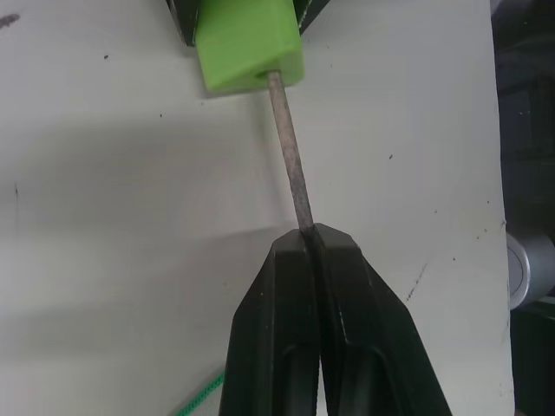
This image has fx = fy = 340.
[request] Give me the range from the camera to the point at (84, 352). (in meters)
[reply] Around 0.102 meters.
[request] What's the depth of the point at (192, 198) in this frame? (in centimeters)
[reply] It's about 10.7 centimeters away.
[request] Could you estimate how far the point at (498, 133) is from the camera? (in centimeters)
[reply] Maybe 13.6 centimeters.
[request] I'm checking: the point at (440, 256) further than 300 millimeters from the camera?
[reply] Nope
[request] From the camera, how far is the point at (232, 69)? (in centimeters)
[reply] Maybe 8.9 centimeters.
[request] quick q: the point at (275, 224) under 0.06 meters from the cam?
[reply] Nope
